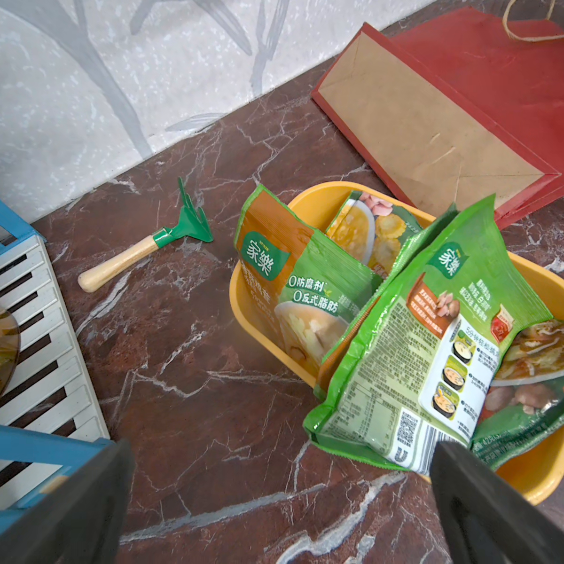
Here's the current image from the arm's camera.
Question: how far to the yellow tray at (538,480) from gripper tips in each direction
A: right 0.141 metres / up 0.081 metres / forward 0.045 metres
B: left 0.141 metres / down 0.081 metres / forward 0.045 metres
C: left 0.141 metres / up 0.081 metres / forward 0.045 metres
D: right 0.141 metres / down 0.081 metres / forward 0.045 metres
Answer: D: right 0.141 metres / down 0.081 metres / forward 0.045 metres

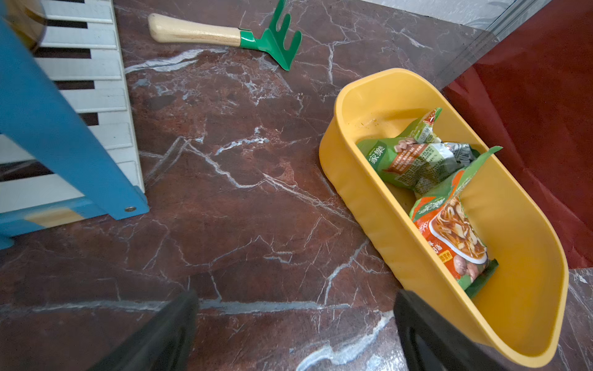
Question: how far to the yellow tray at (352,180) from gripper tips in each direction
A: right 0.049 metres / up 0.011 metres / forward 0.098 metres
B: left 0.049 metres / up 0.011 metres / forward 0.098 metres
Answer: A: right 0.049 metres / up 0.011 metres / forward 0.098 metres

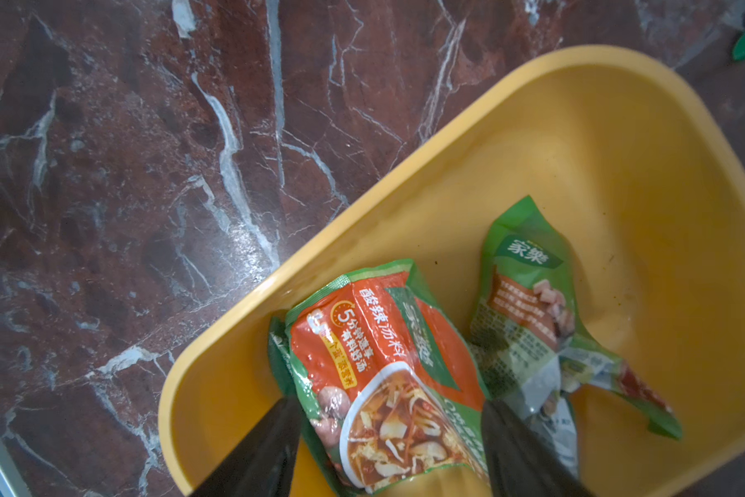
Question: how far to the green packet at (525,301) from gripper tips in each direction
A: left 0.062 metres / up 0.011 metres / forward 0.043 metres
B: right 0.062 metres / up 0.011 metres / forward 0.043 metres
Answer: B: right 0.062 metres / up 0.011 metres / forward 0.043 metres

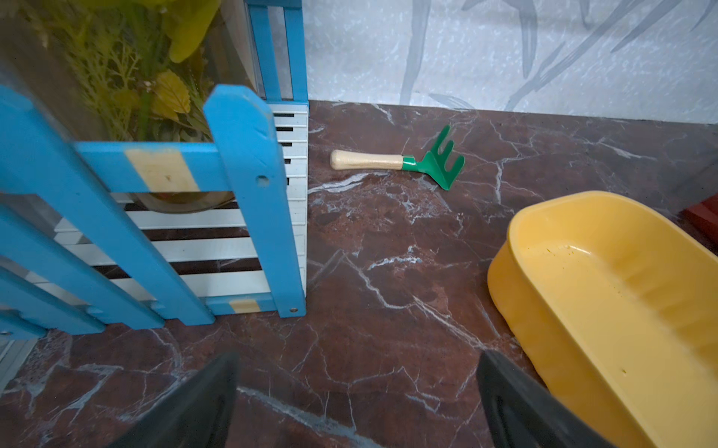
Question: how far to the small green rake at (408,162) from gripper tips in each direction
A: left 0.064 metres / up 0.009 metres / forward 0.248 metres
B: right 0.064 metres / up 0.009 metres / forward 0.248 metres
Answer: B: right 0.064 metres / up 0.009 metres / forward 0.248 metres

